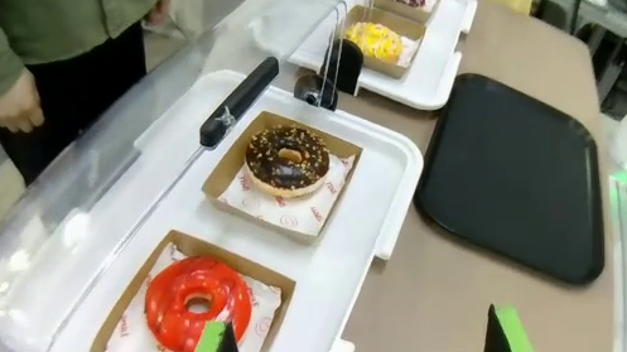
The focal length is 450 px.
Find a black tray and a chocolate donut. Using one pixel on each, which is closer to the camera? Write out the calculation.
Black tray: pixel (510, 186), depth ≈ 57.4 cm
Chocolate donut: pixel (285, 155), depth ≈ 50.0 cm
Comparison: 50.0 < 57.4
Closer: chocolate donut
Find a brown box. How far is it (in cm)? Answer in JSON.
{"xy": [223, 173], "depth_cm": 47.6}
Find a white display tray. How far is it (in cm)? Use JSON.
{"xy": [328, 269], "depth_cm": 44.9}
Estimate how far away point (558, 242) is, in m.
0.528
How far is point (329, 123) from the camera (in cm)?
56.6
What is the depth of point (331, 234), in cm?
47.7
